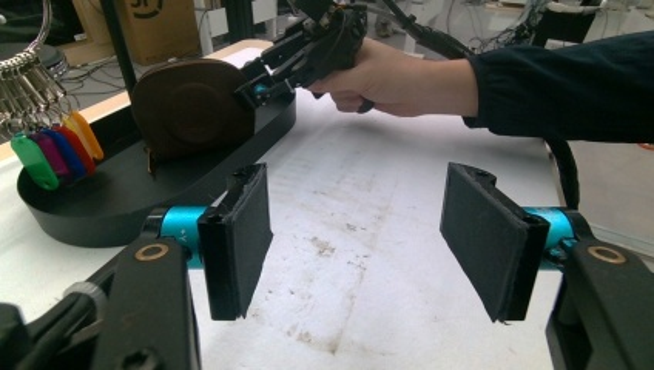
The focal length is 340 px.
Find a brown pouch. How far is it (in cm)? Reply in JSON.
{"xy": [192, 119], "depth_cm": 30.7}
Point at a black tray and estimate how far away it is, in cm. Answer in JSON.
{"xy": [110, 204], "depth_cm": 27.9}
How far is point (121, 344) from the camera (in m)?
0.048
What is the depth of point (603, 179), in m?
1.424
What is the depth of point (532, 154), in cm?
37.0
